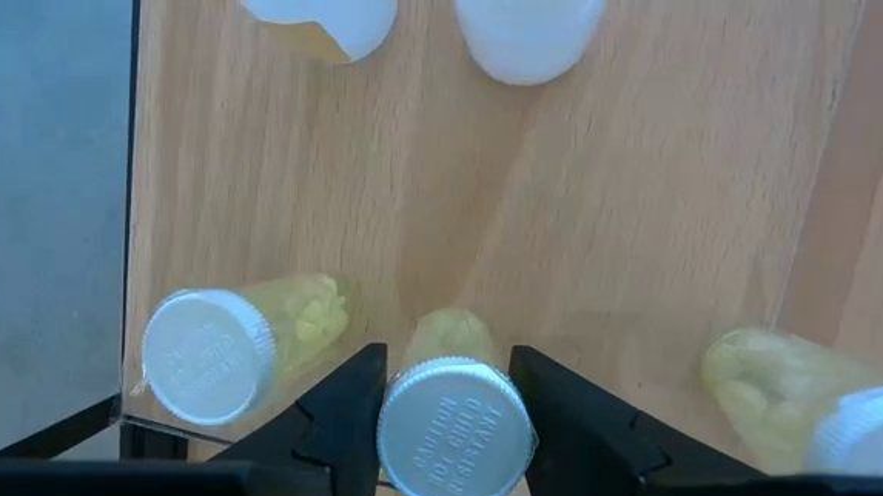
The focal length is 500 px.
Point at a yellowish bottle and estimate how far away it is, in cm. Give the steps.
Location: (231, 339)
Edges: (239, 290), (253, 407)
Size in pixels = √((253 − 239)² + (407 − 290)²) = 118 px
Actual size ≈ 2.3 cm
Depth = focal length × actual size / size in pixels = 500 × 2.3 / 118 = 9.7 cm
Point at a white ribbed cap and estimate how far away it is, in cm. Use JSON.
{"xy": [851, 447], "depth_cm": 7.4}
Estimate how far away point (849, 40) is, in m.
0.12
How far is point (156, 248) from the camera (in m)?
0.16
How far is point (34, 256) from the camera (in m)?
1.25
